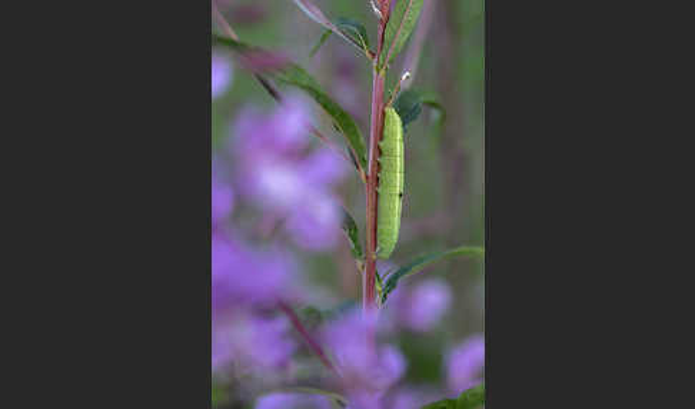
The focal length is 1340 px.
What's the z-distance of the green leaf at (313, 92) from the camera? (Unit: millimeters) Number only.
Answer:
549
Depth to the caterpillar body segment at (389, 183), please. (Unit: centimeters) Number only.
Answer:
57.1
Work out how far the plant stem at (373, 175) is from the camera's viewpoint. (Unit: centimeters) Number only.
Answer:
57.2
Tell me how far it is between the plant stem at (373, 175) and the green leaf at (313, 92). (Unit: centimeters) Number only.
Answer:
4.8
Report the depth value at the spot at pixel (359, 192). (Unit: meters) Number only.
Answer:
0.581
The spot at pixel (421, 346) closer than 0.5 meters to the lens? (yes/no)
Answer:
no
